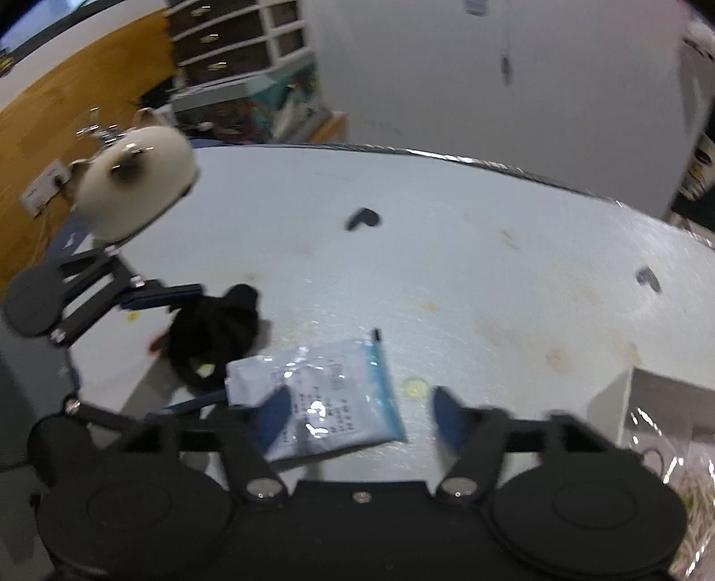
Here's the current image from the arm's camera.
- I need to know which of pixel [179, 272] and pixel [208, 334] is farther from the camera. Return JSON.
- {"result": "pixel [179, 272]"}
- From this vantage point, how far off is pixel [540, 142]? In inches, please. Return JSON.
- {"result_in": 29.1}
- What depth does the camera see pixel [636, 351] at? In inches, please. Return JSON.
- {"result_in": 6.9}
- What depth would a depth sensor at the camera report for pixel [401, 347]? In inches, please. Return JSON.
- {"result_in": 8.2}
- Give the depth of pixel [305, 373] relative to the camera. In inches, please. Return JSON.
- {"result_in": 7.8}
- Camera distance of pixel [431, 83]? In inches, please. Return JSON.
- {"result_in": 29.2}
